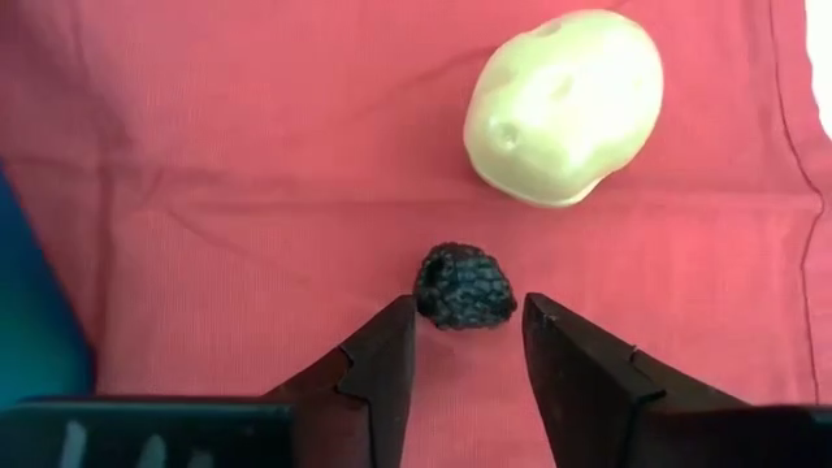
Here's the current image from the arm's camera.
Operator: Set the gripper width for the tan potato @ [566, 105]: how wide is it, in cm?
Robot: 5.2
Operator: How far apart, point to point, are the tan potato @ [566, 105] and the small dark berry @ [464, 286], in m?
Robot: 0.049
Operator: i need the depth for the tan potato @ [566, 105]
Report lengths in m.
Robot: 0.096
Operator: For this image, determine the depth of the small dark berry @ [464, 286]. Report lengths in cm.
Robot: 10.4
